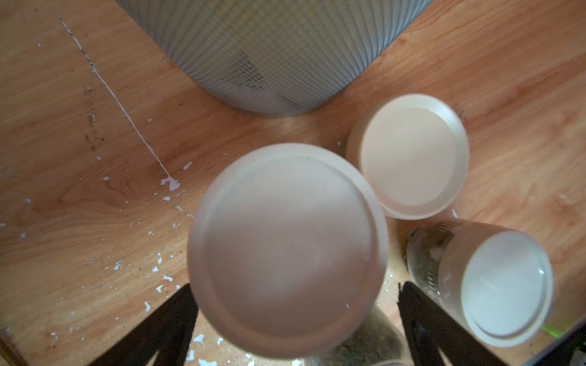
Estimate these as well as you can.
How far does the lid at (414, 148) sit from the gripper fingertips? 114 millimetres.
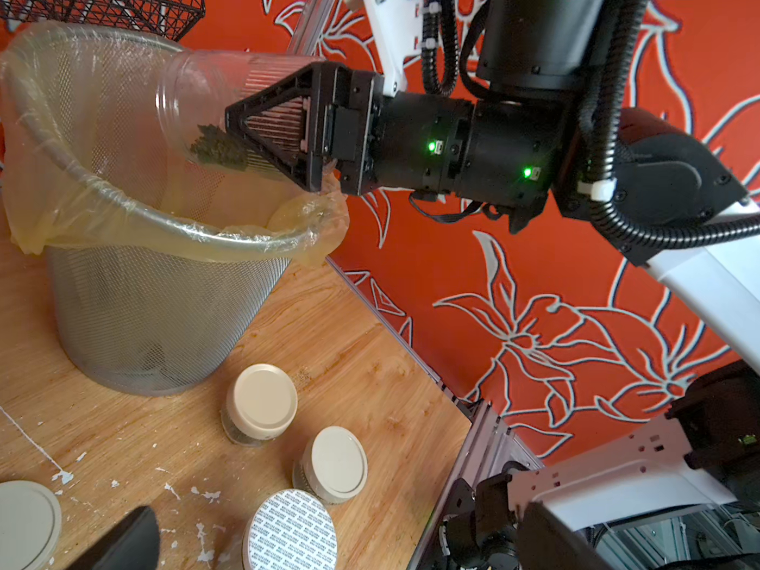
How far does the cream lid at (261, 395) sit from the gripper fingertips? 350 millimetres.
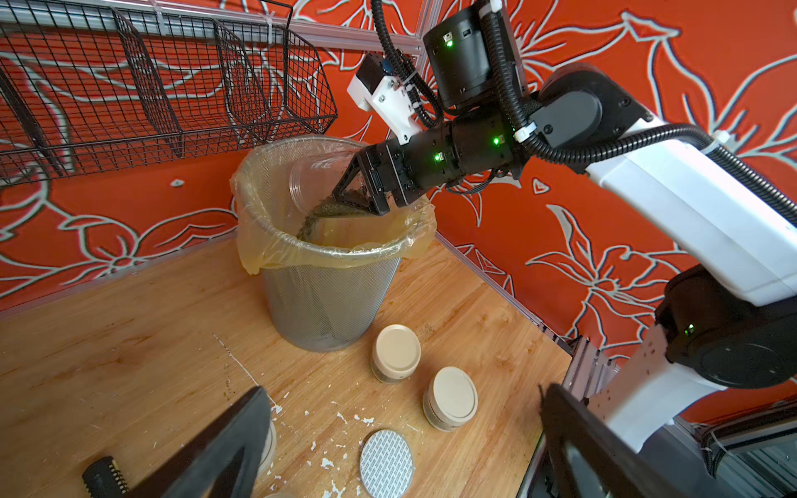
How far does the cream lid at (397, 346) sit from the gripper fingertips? 400 millimetres.
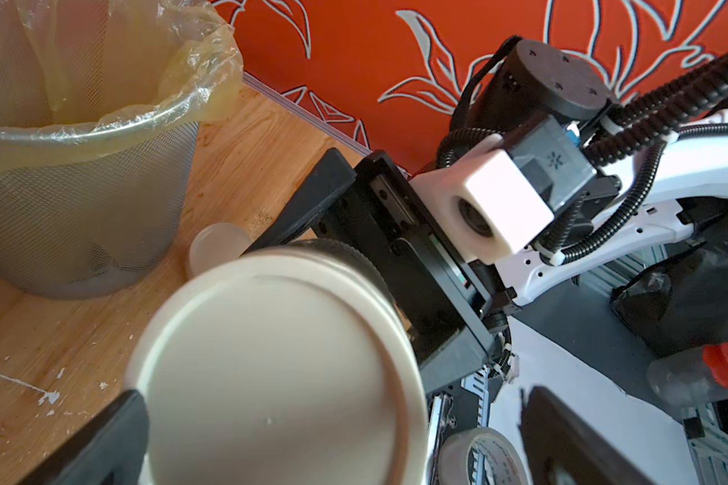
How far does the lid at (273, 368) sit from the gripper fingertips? 17 millimetres.
